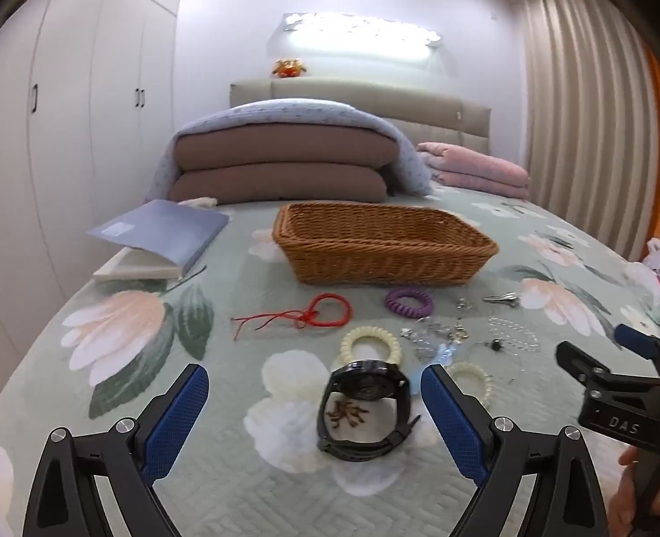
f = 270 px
The spot at pixel (501, 219) sits 75.5cm from the camera.
From the viewpoint of this photo, the spot at pixel (291, 218) is 41.3cm away.
Looking through the camera, the spot at pixel (309, 105) is about 66.3cm away.
Of the spot at pixel (303, 389) and the spot at pixel (190, 171), the one nearer the lens is the spot at pixel (303, 389).
The spot at pixel (546, 371) has a depth from the camera of 20.0cm.
